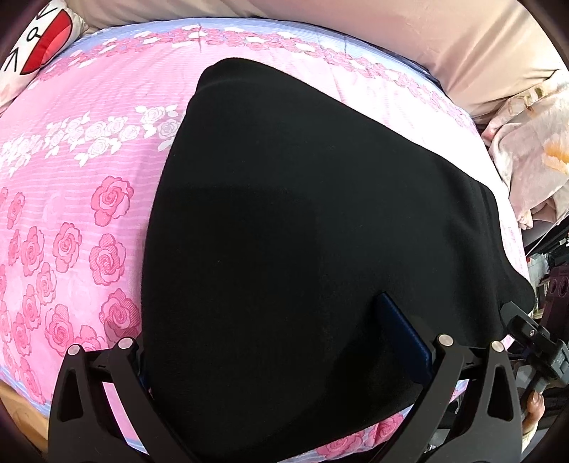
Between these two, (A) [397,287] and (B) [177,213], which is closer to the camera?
(B) [177,213]

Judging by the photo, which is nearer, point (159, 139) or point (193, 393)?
point (193, 393)

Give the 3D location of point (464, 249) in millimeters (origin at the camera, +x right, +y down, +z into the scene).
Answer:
(145, 14, 131)

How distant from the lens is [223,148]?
0.087 m

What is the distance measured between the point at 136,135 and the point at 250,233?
14.6 centimetres

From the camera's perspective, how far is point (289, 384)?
76 mm

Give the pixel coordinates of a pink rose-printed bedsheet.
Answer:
[71, 178]

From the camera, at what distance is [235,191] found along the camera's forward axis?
85 mm

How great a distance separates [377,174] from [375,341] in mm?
93

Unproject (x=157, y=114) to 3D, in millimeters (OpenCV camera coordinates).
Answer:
(-114, -105, 153)

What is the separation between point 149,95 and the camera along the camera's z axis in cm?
16.0

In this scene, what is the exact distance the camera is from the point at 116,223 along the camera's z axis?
11.1cm

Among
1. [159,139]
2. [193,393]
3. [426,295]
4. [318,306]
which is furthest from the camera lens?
[159,139]

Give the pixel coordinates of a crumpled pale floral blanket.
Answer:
(533, 150)

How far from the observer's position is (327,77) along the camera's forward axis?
0.816 ft

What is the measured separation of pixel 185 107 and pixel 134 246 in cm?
13.4

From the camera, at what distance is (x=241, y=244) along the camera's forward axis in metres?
0.083

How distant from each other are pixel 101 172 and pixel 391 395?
244 millimetres

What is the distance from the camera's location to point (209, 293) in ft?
0.243
